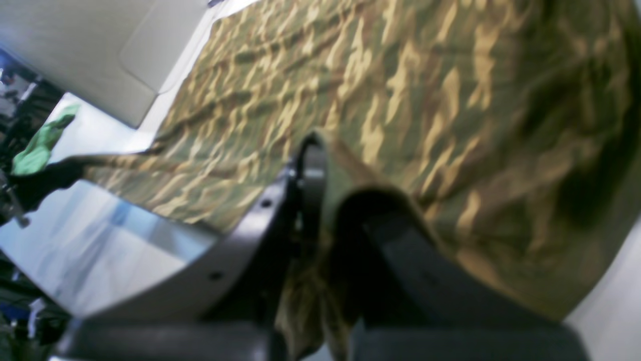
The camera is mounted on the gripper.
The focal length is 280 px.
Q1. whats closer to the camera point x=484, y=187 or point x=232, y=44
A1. point x=484, y=187

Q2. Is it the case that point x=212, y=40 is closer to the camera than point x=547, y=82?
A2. no

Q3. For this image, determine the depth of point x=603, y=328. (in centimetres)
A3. 15.1 centimeters

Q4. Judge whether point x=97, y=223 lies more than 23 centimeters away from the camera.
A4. yes

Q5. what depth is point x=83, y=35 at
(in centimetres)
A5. 57.1 centimeters

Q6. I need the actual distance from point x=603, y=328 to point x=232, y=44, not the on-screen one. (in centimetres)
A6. 64.4 centimeters

